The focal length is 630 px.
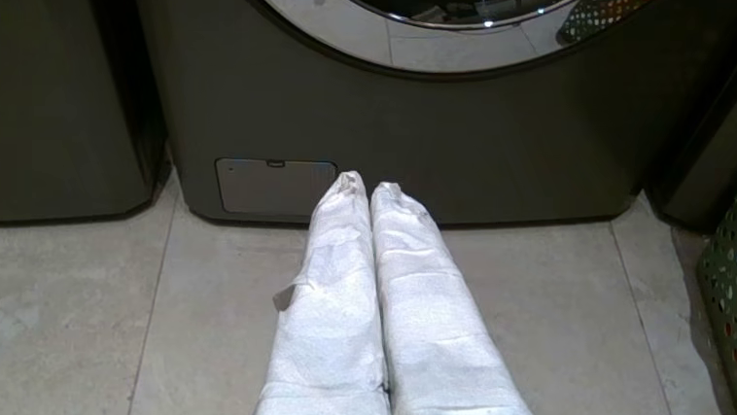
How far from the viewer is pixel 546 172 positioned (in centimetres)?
87.1

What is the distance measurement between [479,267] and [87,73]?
22.64 inches

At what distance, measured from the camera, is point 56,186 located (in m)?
0.832

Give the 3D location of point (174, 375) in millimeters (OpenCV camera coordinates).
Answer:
(-247, 212, 767)

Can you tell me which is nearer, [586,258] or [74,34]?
[74,34]

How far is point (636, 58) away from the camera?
74.2cm

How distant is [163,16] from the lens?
0.652 meters

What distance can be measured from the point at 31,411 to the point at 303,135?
47.6cm

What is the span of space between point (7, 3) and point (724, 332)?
36.30 inches

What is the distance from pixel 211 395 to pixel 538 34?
0.560 meters

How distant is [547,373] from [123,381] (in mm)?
537

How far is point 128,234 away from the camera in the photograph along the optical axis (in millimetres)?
901

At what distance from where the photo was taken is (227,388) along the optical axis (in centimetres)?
76.4

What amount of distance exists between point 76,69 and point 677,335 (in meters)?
0.827

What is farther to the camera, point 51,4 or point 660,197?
point 660,197

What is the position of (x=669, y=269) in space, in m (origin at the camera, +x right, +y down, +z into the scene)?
(0.423, 0.090, 0.936)

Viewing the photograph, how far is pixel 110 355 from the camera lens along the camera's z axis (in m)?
0.777

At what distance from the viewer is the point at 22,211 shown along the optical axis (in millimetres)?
864

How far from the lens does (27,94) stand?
717 mm

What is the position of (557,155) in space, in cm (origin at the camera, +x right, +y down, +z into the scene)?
(24.1, -6.6, 85.0)
